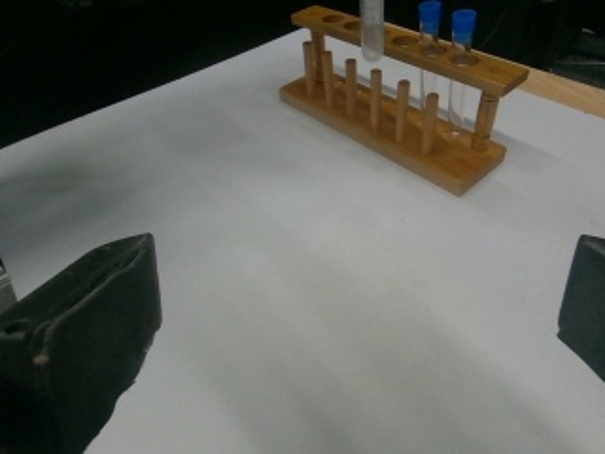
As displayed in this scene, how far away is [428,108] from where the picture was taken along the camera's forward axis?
0.32 meters

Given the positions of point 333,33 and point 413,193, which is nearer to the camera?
point 413,193

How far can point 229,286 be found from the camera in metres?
0.29

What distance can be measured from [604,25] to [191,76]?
2.10 m

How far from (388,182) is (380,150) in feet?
0.13

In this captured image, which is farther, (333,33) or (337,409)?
(333,33)

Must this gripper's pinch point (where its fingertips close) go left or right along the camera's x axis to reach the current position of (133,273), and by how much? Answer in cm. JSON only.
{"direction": "left", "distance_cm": 4.4}

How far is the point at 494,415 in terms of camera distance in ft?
0.71

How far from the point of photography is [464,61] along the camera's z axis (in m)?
0.31

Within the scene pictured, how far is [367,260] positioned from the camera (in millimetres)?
298

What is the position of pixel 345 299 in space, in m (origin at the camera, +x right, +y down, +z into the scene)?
(0.029, 0.049, 0.277)

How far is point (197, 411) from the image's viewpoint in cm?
23.4

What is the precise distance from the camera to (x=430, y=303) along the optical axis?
0.879ft

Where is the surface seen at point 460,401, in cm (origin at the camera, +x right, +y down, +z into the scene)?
(8.7, 9.6, 22.3)

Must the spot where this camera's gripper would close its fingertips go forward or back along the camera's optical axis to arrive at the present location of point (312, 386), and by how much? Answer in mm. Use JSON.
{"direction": "forward", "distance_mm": 126}

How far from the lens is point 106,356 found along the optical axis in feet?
0.23

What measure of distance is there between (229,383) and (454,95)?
11.00 inches

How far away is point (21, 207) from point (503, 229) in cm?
41.6

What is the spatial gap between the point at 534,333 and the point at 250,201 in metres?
0.23

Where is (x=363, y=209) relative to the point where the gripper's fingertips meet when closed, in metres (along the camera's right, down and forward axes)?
(0.038, -0.021, 0.224)

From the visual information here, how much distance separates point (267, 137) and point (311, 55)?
92 millimetres

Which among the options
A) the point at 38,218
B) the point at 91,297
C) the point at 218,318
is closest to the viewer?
the point at 91,297

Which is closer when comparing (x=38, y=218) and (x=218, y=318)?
(x=218, y=318)

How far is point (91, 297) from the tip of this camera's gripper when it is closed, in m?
0.07

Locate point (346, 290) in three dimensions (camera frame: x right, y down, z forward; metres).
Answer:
(0.031, 0.043, 0.282)

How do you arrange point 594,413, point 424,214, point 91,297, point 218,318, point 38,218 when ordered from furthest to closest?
1. point 38,218
2. point 424,214
3. point 218,318
4. point 594,413
5. point 91,297

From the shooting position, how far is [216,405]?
0.775 ft
